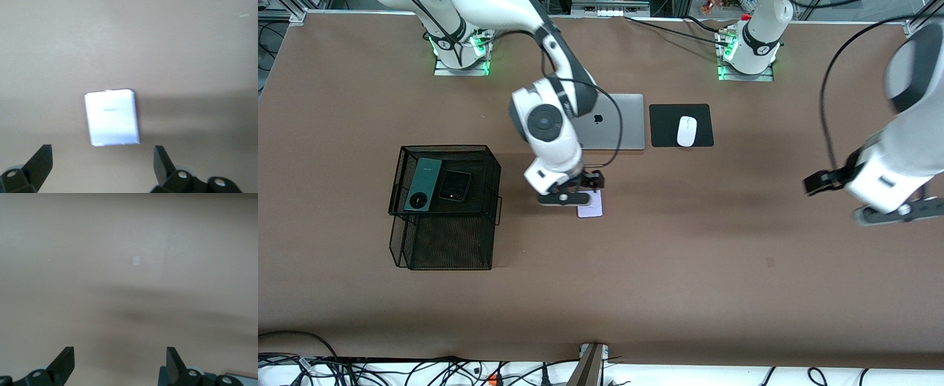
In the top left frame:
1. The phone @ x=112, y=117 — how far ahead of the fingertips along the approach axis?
11.0 cm
